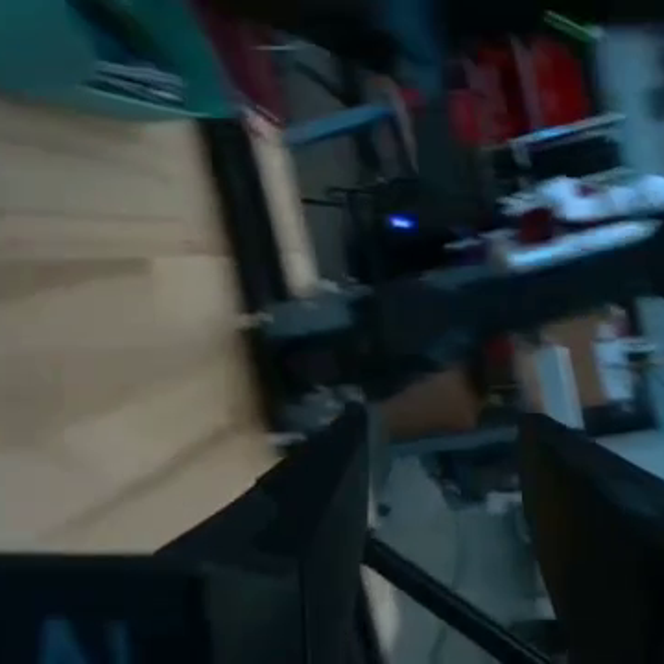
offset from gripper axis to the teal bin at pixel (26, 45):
left by 18.6 centimeters, then up by 9.0 centimeters
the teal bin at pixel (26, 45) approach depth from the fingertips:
21.5 centimeters
